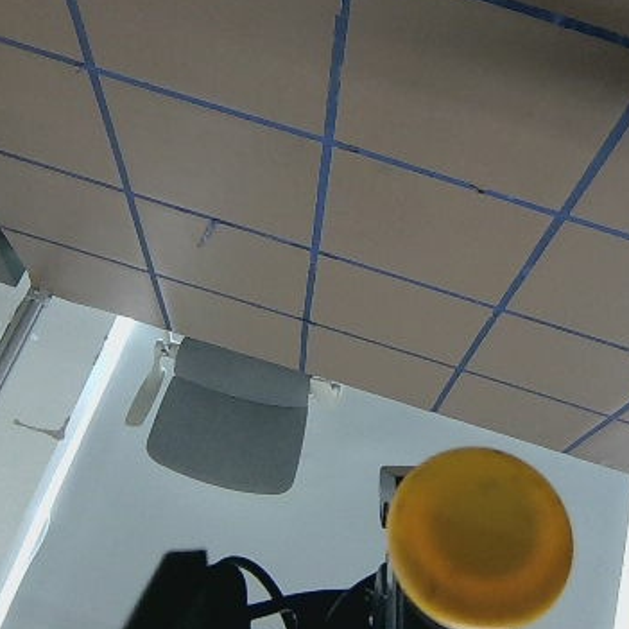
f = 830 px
The forward distance from the fingertips along the tool axis to the cap is 0.9 in.
To line the gripper up with the cap, it needs to move 0.3 in right.
